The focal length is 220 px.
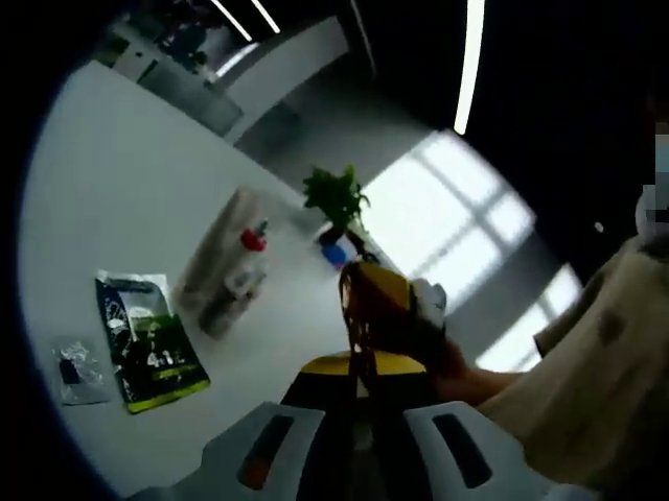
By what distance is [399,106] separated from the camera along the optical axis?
243.9 cm

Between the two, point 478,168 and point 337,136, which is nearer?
point 478,168

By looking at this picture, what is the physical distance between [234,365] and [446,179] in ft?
8.474

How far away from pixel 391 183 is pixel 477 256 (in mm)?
1258

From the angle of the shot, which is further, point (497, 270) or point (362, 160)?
point (362, 160)

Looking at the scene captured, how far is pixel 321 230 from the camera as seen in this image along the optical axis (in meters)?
1.215

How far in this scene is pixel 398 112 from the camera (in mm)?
2440

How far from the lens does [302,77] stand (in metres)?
2.003

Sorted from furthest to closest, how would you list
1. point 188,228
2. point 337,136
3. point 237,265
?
point 337,136, point 188,228, point 237,265

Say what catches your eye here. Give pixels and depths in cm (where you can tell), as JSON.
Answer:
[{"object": "potted plant", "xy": [336, 198], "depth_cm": 105.0}, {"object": "small clear packet", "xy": [75, 371]}, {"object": "white table", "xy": [125, 209]}, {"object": "red collar", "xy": [252, 239], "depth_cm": 25.8}, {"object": "white tube", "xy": [213, 246], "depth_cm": 20.5}]

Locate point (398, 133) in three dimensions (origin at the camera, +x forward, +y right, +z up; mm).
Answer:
(2430, 532, 1549)

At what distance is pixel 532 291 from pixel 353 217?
7.417 ft

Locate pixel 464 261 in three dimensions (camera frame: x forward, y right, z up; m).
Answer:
(2.173, 1.157, -0.048)

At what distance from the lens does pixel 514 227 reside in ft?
6.696

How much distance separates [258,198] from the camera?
0.217m

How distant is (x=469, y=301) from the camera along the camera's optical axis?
2126 millimetres

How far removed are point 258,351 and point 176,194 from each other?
0.366 m

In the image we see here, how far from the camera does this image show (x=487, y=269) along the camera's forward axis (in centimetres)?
209.8
